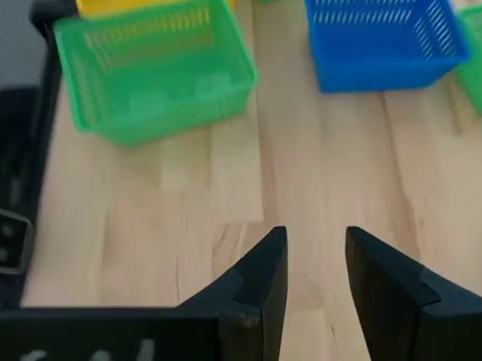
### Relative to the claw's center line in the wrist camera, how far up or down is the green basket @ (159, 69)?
Up 4.8 cm.

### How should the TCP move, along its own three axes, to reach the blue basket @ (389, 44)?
Right 10.5 cm; up 7.4 cm; forward 31.4 cm.

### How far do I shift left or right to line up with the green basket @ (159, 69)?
Left 14.7 cm.

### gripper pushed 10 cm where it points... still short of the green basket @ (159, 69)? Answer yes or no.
Yes.

